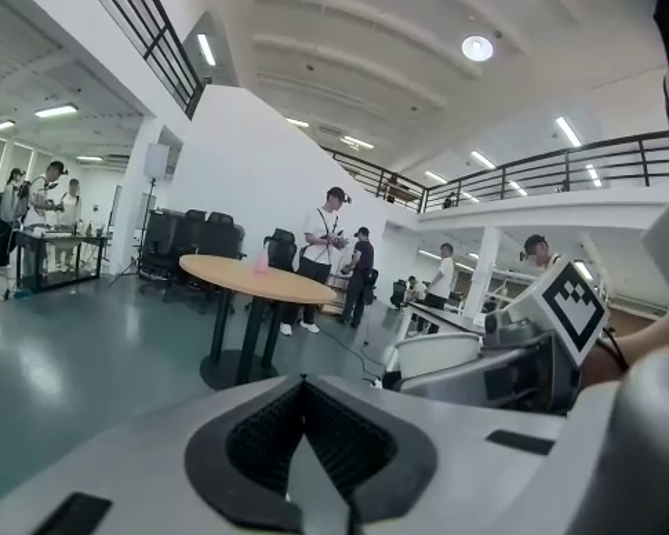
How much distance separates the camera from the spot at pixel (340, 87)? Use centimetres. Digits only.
499.5
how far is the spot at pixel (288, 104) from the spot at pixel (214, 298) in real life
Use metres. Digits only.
6.918
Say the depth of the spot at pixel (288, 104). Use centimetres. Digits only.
592.6
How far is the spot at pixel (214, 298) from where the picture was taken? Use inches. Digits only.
96.4
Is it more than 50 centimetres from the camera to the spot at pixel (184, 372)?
yes
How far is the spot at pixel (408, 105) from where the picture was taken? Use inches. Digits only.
202.3
